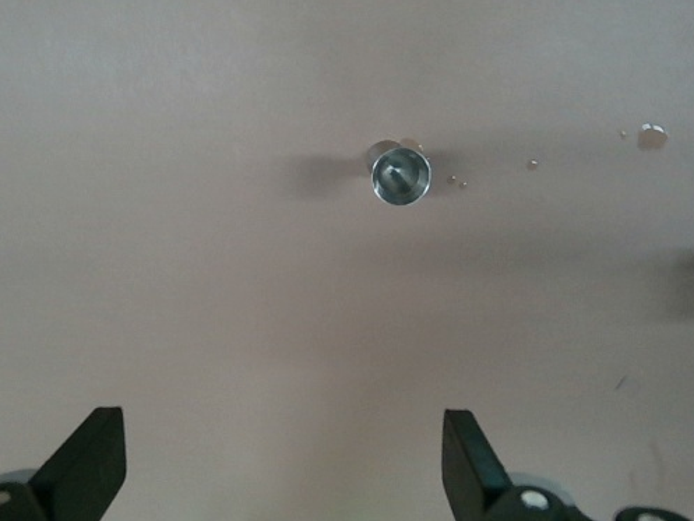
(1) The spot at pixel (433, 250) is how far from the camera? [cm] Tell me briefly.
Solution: The camera is 58 cm from the spot at pixel (433, 250).
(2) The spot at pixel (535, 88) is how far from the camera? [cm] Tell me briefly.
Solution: The camera is 53 cm from the spot at pixel (535, 88).
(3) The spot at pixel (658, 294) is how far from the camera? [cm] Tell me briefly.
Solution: The camera is 60 cm from the spot at pixel (658, 294).
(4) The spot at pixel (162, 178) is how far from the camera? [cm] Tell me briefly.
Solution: The camera is 54 cm from the spot at pixel (162, 178).
